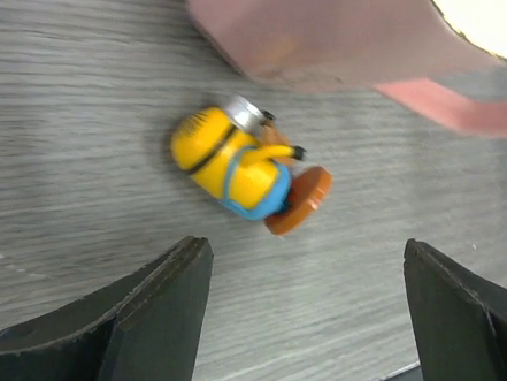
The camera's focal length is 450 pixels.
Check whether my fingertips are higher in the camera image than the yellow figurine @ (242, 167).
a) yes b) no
b) no
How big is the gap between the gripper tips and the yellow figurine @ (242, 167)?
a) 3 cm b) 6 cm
a) 3 cm
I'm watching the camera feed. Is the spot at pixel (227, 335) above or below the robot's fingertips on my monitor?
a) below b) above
a) below
